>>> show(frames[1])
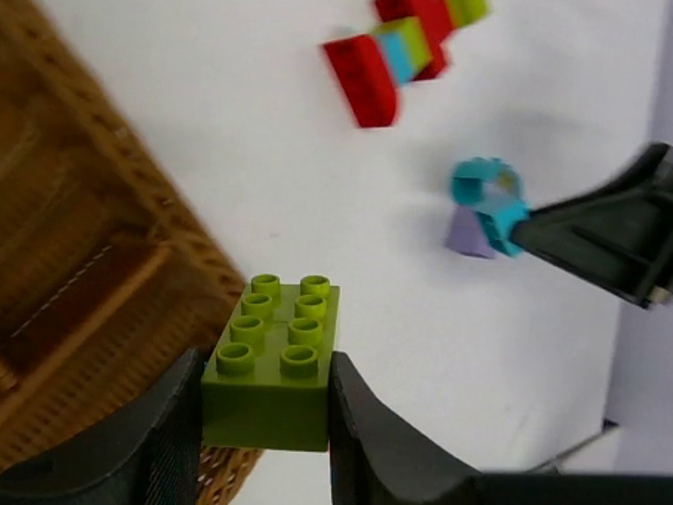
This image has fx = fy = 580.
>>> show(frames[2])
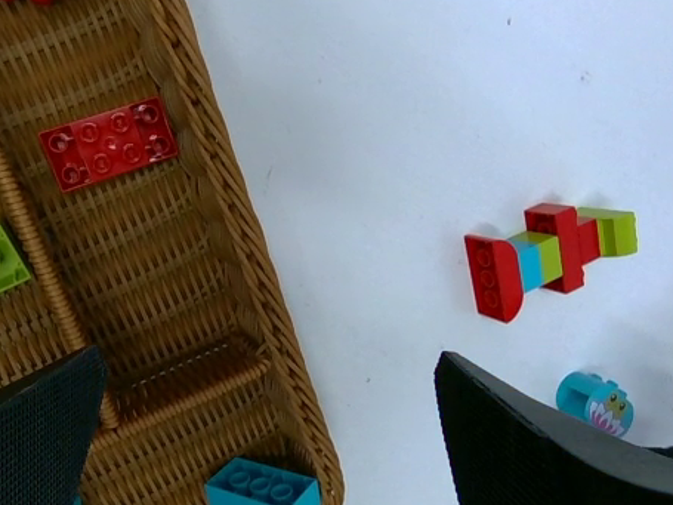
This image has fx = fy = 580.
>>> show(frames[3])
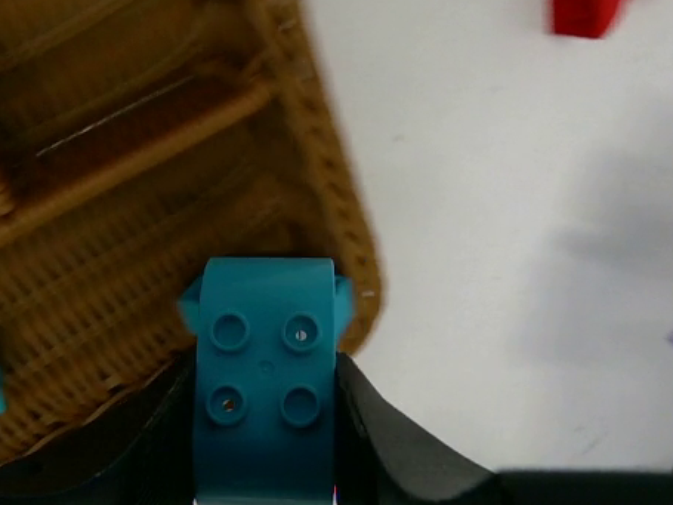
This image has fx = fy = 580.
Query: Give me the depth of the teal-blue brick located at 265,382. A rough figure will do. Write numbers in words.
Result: Twelve centimetres
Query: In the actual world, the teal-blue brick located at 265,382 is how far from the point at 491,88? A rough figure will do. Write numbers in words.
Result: Twenty-four centimetres
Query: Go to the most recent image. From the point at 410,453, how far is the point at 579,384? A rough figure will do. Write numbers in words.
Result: Forty-seven centimetres
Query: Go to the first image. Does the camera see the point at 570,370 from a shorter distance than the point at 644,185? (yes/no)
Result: No
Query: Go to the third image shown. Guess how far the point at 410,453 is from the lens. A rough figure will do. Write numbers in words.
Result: Eight centimetres
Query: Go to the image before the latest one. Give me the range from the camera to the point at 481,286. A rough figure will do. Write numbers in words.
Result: Forty-four centimetres
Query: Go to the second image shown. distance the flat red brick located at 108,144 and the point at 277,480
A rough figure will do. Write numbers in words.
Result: Twenty-two centimetres
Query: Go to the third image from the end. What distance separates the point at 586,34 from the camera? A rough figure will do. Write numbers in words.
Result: Sixty-three centimetres
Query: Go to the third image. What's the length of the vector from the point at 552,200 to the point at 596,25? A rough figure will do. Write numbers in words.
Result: Eleven centimetres
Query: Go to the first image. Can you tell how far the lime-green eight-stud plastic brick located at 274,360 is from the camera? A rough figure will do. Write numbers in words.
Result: Fourteen centimetres
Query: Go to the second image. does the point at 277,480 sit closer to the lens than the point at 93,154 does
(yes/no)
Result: No
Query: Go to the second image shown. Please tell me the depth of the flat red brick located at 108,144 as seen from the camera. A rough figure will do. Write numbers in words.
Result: Twenty-nine centimetres
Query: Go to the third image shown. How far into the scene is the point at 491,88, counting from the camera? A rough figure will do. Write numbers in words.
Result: Thirty-one centimetres
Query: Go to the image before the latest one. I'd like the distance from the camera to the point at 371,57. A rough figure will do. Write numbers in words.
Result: Thirty-eight centimetres
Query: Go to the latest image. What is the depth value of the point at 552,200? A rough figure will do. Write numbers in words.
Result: Thirty-eight centimetres
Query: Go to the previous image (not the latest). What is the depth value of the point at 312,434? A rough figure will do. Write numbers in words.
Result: Thirty-three centimetres
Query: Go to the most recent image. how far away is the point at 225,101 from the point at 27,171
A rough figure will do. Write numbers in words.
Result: Seven centimetres
